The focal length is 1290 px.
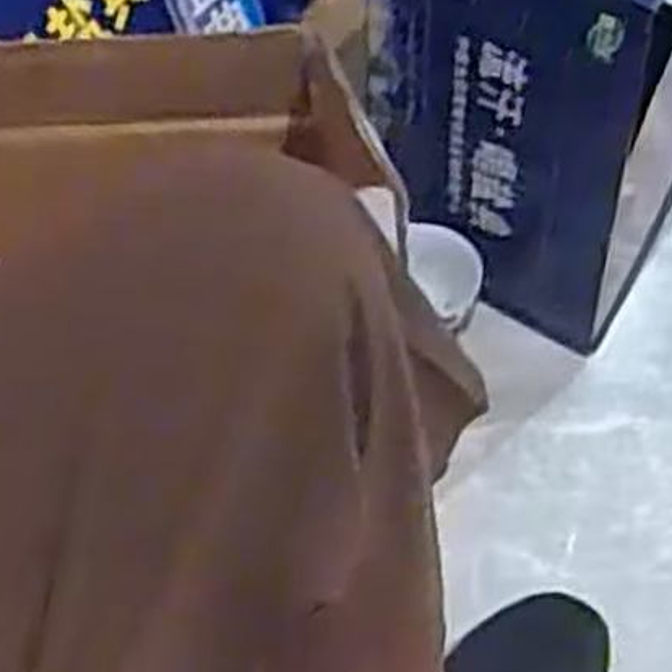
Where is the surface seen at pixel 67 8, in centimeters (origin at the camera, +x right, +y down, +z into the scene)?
(-15.2, -18.5, 72.6)

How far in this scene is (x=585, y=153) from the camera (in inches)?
32.45

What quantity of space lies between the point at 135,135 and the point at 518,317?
0.43 metres

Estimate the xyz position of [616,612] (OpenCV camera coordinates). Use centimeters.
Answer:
(18.4, 18.1, 84.9)

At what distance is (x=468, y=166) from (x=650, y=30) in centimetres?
18.8

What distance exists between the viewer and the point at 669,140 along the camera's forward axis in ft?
2.58

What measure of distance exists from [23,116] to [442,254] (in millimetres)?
400

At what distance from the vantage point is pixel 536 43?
792mm

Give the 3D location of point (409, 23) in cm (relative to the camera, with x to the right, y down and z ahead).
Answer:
(4.9, -20.5, 84.4)

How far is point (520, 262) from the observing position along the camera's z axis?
92.7cm

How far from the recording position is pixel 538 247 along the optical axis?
0.91 metres

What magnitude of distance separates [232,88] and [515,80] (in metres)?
0.29

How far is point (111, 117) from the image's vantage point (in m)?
0.61

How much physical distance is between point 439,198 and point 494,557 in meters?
0.26

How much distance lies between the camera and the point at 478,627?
0.81m

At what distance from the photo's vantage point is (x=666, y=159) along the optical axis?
0.80 meters

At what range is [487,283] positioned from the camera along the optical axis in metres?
0.96
